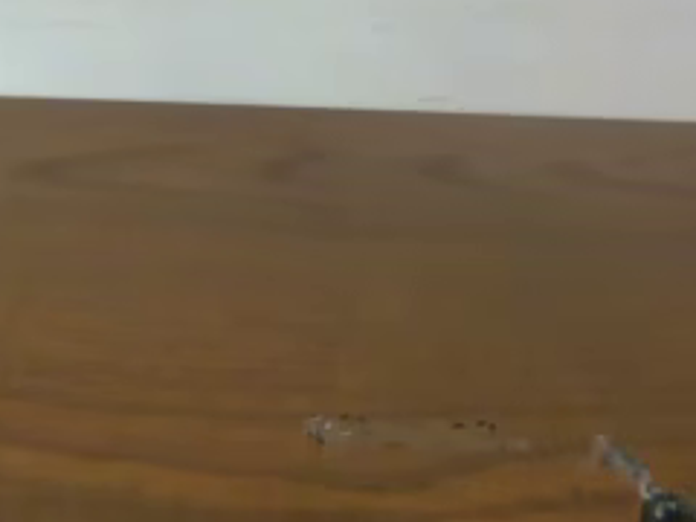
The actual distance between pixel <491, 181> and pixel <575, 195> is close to 4.3 centimeters.
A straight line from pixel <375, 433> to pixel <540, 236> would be 17.9 centimeters long.
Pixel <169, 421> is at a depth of 35.2 centimeters.
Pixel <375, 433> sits 36.1 centimeters from the camera.
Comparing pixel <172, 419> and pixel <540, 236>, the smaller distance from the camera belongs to pixel <172, 419>.
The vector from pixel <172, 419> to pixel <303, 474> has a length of 5.4 centimeters.
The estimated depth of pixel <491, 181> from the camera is 54.6 centimeters.
